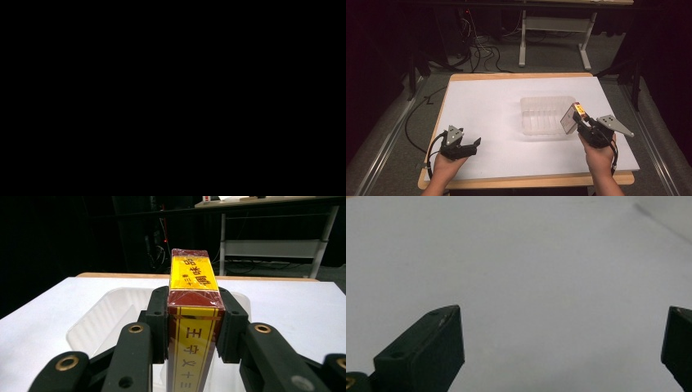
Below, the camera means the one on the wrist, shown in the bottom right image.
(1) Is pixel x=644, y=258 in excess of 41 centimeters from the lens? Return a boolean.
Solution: false
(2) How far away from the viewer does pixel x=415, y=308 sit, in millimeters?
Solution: 227 millimeters
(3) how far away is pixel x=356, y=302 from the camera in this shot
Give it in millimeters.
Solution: 239 millimeters
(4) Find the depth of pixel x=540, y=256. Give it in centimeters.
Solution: 25.7 centimeters
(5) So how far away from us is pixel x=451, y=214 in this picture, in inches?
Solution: 12.7 inches
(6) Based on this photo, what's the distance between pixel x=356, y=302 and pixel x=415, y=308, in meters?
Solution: 0.057 meters
